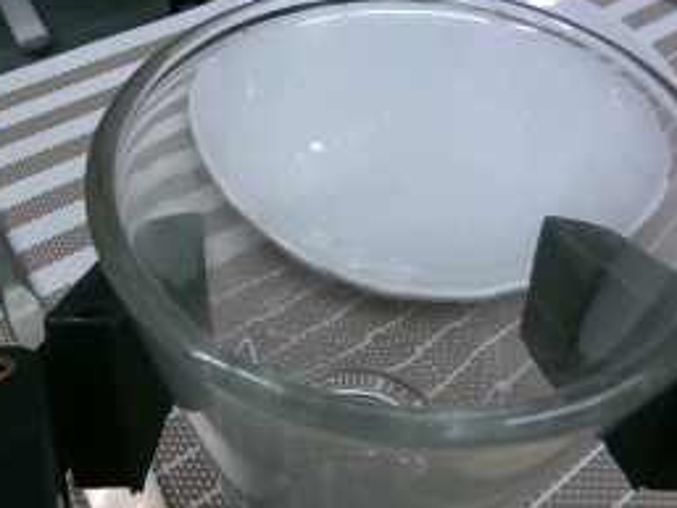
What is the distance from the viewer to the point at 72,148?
0.220 m

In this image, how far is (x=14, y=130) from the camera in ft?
0.735

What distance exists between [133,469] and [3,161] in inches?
7.24

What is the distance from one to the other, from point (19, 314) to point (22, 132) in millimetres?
88

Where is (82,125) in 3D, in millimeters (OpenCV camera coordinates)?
(-104, -53, 227)

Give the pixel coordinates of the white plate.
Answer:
(430, 135)

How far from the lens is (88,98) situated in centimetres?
23.6

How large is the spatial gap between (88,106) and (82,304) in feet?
0.618

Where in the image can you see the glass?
[417,356]

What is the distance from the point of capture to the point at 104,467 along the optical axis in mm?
75

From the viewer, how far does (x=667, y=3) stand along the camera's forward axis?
288 millimetres

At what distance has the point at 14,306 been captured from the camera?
17.6cm

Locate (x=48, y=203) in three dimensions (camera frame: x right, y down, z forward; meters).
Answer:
(-0.106, -0.018, 0.204)

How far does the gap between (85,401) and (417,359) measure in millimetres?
106

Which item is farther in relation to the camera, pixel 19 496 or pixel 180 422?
pixel 180 422

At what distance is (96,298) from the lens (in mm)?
74

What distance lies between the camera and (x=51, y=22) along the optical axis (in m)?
1.020

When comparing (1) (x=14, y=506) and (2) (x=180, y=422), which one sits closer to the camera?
(1) (x=14, y=506)
